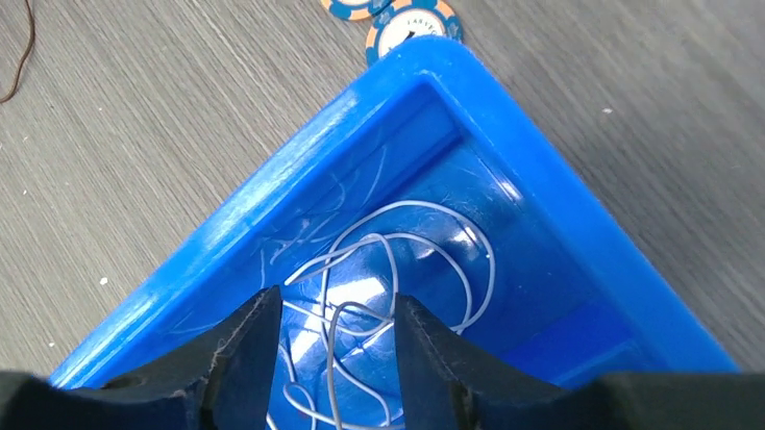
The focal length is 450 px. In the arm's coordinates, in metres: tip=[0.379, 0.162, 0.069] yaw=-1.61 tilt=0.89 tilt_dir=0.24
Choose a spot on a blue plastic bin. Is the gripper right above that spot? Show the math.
Blue plastic bin: pixel (515, 125)
Going straight down, the gripper lands at: (374, 285)
Offset right in the picture ≈ 0.053 m
Offset up in the picture ≈ 0.046 m
Picture right, in the arm's axes = (cos(yaw), sin(yaw)) = (cos(-1.61), sin(-1.61)) = (-0.039, -0.999)
Picture up, in the arm's axes = (-sin(yaw), cos(yaw)) = (0.999, -0.039)
Move = offset right × picture right + offset up × picture up = 0.053 × (-0.039, -0.999) + 0.046 × (0.999, -0.039) = (0.044, -0.055) m
Goal = tip + move = (0.379, 0.162) + (0.044, -0.055) = (0.423, 0.107) m
Distance to move = √(0.044² + (-0.055)²) = 0.070 m
Lined up (within 0.02 m)? 0.070 ≥ 0.02, so no
